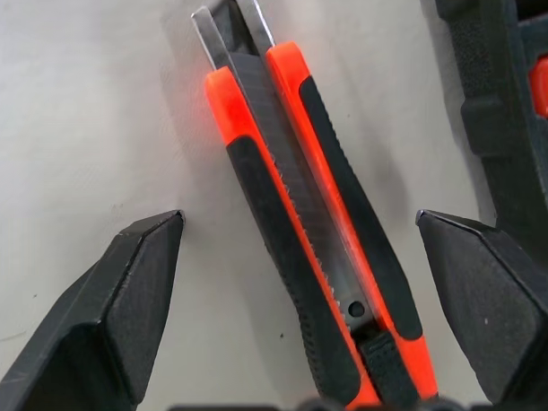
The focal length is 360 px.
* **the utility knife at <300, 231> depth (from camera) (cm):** 9.4
